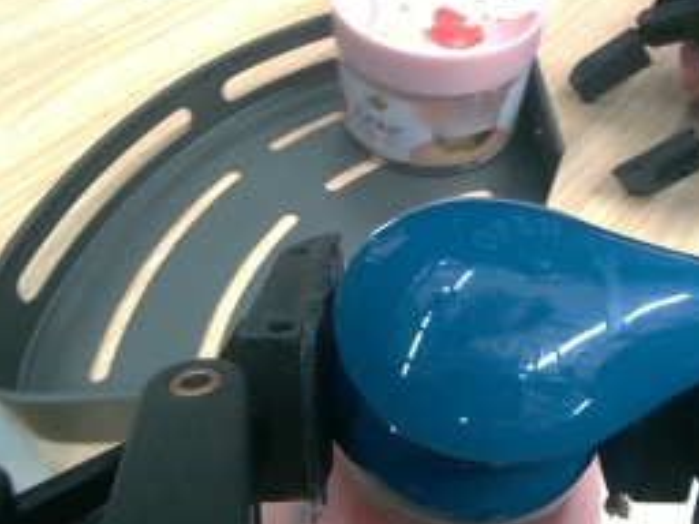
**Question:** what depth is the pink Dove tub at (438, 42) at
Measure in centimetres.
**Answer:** 23.8

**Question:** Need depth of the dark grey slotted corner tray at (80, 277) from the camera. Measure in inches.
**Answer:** 10.4

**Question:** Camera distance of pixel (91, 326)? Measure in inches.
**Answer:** 9.9

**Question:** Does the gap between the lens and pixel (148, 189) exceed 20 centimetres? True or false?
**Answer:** True

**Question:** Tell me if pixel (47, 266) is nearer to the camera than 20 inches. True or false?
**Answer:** True

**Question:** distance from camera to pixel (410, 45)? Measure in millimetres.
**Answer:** 238

